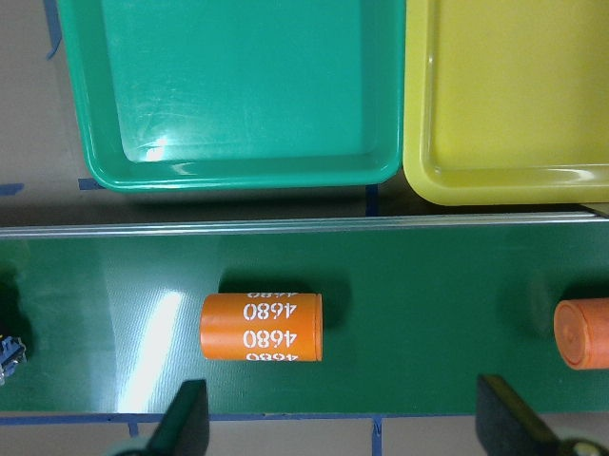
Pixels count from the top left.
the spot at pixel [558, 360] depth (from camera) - 0.32 metres
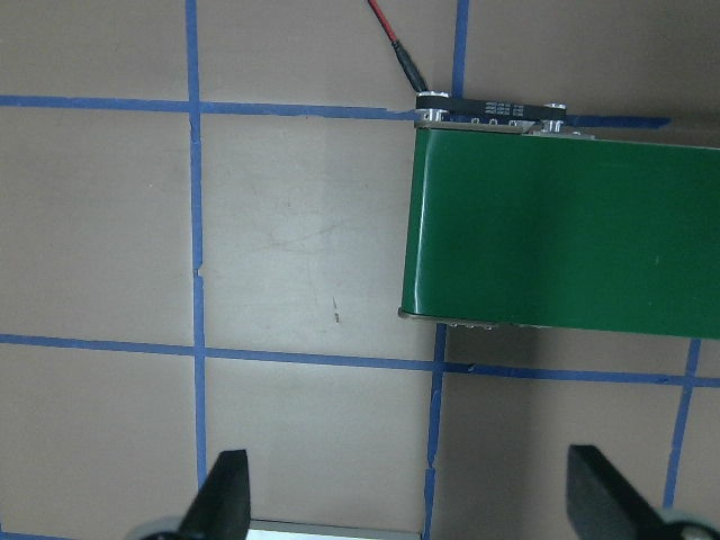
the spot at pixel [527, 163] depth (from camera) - 0.40 metres
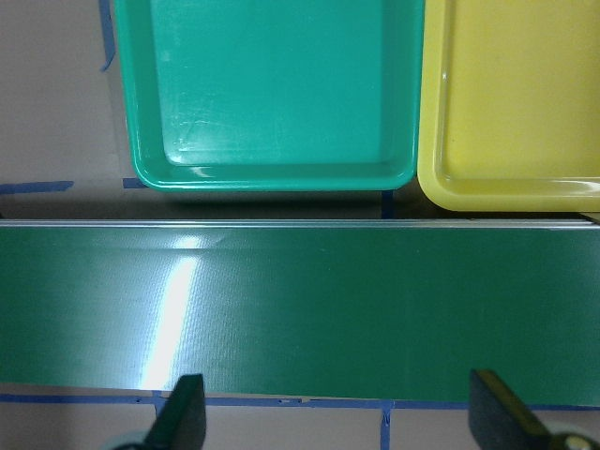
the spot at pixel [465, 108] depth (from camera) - 0.37 metres
